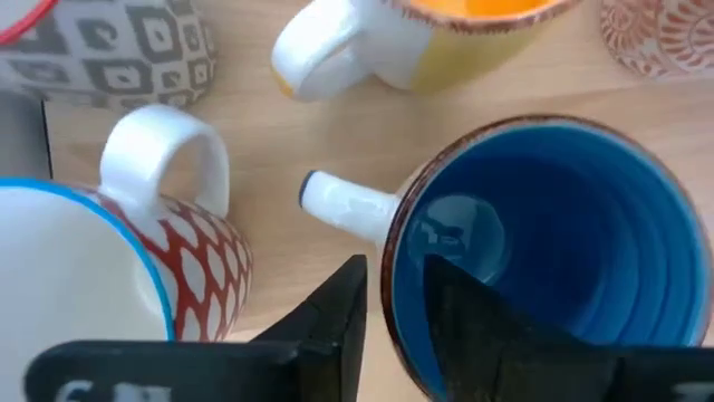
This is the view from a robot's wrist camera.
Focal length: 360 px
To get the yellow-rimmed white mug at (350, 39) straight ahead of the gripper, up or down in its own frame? The gripper should go up.
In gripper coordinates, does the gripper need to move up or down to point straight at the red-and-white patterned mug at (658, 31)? It's up in the gripper's frame.
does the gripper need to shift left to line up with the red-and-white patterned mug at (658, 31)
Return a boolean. False
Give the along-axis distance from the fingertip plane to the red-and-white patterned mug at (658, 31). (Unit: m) Approx. 0.083 m.
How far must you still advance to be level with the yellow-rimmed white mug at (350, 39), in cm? Estimated 3.4 cm.
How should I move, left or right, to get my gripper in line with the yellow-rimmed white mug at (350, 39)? The answer is left.
